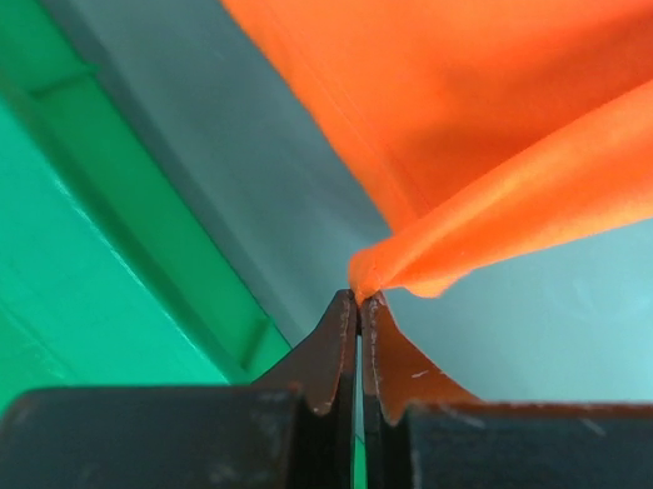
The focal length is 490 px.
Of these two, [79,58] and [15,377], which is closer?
[79,58]

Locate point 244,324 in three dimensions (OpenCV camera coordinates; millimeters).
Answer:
(-35, 35, 216)

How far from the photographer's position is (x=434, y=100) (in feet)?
0.566

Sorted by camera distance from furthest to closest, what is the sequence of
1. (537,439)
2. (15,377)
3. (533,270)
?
1. (15,377)
2. (533,270)
3. (537,439)

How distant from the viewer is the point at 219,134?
0.196 metres

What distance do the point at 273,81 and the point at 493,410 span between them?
0.167m

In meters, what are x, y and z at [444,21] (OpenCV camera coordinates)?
(0.039, -0.074, 0.159)

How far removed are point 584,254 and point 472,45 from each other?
0.316 feet

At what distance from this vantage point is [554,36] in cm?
15.4

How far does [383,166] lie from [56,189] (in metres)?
0.109

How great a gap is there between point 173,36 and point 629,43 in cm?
15.7

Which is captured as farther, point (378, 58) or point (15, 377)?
point (15, 377)

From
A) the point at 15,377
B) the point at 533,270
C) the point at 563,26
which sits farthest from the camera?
the point at 15,377

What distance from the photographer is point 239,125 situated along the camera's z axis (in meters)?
0.193

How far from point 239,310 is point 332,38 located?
0.119m

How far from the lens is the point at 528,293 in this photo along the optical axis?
0.207 m

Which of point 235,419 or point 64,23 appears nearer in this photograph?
point 235,419

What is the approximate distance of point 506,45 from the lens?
0.520ft

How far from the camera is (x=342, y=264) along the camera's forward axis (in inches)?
8.56

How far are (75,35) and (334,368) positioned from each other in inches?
6.69

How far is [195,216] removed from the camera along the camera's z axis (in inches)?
8.61

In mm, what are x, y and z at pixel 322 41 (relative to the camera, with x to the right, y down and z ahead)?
(-1, -70, 169)

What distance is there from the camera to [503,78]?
164mm
